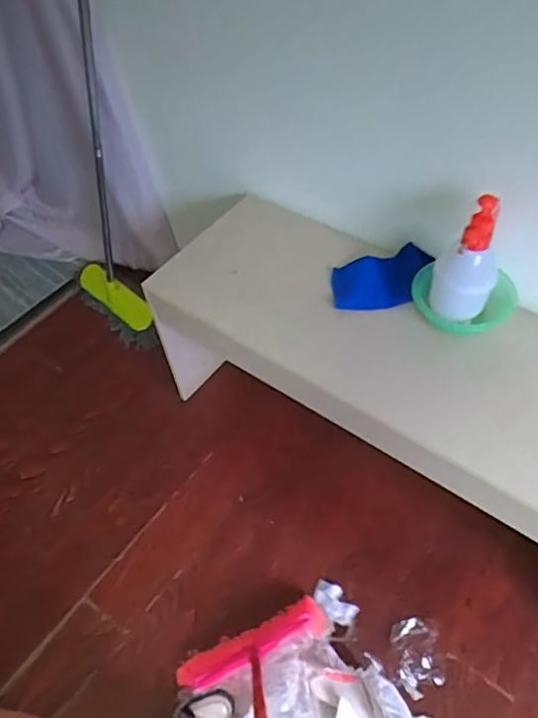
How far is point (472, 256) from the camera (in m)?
1.03
